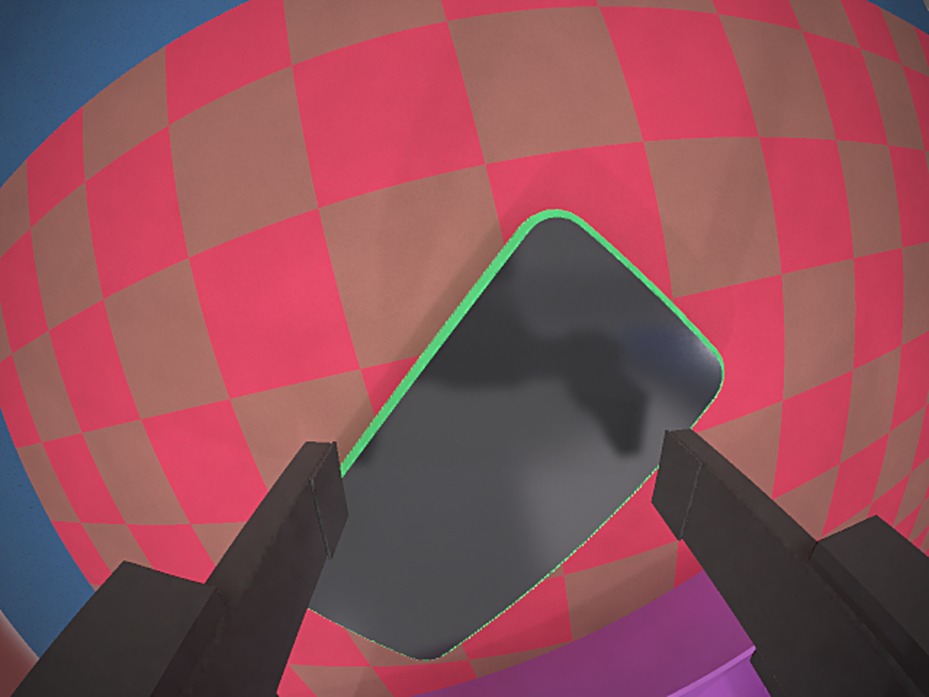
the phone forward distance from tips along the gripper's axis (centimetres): 1.3
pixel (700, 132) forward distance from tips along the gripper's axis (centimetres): 2.1
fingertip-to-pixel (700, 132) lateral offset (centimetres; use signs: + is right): +5.8
